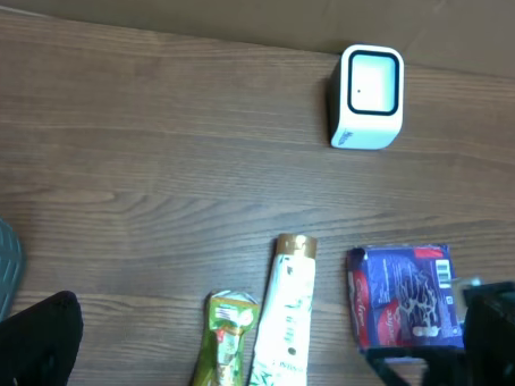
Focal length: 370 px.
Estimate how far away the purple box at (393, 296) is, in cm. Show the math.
Actual span: about 11.4 cm
Opposite edges: (350, 298), (451, 295)
Span in pixels = sqrt((451 - 350)^2 + (298 - 295)^2) = 101 px
Distance = focal length * actual span / span in pixels = 370 * 11.4 / 101 = 41.8 cm
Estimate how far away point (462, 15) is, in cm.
51.5
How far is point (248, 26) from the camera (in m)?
0.55
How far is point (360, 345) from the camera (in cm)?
44.4
